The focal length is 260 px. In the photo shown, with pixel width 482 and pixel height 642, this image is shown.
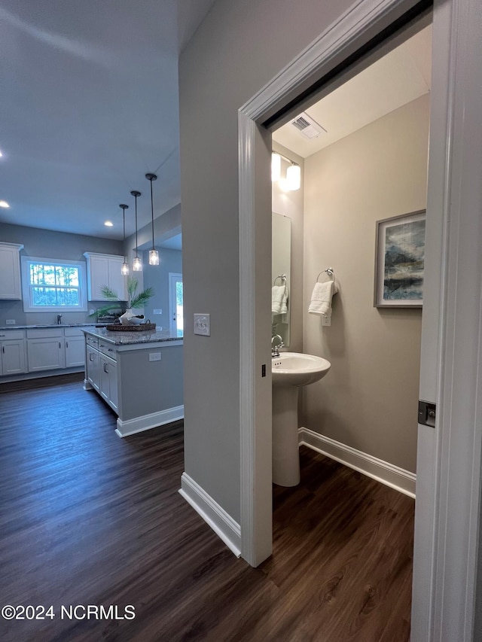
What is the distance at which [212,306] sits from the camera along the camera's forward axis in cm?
144

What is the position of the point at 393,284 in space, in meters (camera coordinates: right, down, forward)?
(1.05, -0.25, 1.79)

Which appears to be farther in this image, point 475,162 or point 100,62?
point 100,62

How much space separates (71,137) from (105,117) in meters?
0.54

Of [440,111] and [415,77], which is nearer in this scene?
[440,111]

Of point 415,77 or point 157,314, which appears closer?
point 415,77

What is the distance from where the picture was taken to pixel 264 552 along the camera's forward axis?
1.31m

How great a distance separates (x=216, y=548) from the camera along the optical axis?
54.2 inches

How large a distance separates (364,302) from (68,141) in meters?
3.06

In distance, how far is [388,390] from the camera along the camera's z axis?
6.05ft

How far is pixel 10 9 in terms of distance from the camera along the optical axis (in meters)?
1.33

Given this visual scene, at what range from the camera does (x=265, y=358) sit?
125 cm

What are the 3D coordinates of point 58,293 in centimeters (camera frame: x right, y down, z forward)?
(-383, -58, 546)

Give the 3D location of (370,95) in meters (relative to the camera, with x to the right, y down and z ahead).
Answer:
(0.80, -1.39, 1.61)

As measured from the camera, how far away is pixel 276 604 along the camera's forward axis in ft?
3.65

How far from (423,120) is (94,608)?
3051 mm

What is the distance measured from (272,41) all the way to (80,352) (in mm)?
5640

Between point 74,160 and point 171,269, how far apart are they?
3.54 metres

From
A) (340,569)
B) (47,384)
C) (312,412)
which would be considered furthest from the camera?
(47,384)

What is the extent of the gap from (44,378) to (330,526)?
17.5 ft

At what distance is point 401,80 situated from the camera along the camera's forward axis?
150 centimetres

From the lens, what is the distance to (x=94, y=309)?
5.86 m

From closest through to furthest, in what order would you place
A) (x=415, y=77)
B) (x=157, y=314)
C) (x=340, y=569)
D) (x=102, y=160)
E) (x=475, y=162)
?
(x=475, y=162) → (x=340, y=569) → (x=415, y=77) → (x=102, y=160) → (x=157, y=314)
